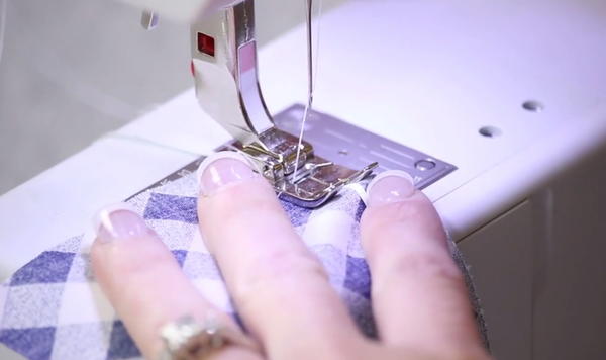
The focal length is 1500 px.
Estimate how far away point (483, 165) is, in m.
0.354
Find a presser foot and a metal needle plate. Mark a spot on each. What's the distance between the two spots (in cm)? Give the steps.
Presser foot: at (297, 174), depth ≈ 34.3 cm
Metal needle plate: at (346, 150), depth ≈ 35.9 cm
Offset in the image plane ≈ 1.3 cm
Depth offset = 35.9 − 34.3 = 1.6 cm
Total distance = √(offset in the image plane² + depth offset²) = √(1.3² + 1.6²) = 2.1 cm
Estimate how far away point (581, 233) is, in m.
0.369
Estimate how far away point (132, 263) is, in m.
0.295
